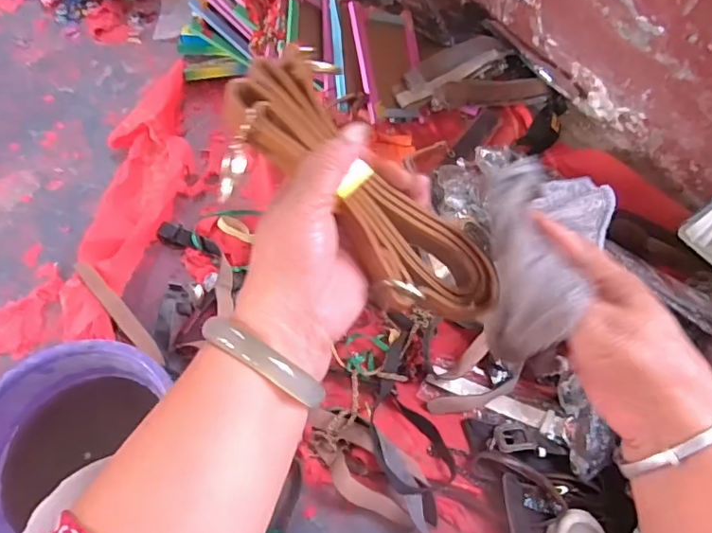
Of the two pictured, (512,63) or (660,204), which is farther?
(512,63)

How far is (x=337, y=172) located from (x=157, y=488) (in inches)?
6.89

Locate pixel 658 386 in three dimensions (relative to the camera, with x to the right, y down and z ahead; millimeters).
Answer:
(146, 58, 254)

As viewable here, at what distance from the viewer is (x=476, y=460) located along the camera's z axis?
764 mm

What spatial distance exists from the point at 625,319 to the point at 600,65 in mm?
916

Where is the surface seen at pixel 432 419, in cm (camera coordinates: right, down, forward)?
(11.5, 23.0, 80.0)

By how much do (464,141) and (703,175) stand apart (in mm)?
434

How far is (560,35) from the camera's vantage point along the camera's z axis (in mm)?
1047

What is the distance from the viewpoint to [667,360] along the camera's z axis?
0.257m

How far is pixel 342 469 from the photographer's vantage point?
73.7cm

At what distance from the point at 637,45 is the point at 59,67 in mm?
1188

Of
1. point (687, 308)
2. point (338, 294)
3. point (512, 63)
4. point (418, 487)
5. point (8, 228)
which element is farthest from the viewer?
point (512, 63)

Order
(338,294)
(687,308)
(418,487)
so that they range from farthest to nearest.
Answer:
(687,308) > (418,487) > (338,294)

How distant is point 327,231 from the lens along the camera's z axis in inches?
11.17

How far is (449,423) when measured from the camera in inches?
31.42

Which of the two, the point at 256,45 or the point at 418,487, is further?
the point at 256,45

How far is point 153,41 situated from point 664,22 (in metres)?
1.026

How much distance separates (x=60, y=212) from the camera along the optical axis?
1000 mm

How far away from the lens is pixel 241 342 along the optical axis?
0.902 feet

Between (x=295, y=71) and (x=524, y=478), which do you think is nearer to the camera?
(x=295, y=71)

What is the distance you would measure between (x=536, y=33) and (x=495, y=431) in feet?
2.653

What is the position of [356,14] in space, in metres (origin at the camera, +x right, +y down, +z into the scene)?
(0.002, -0.463, 0.982)

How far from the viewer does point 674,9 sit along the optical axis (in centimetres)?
84.1
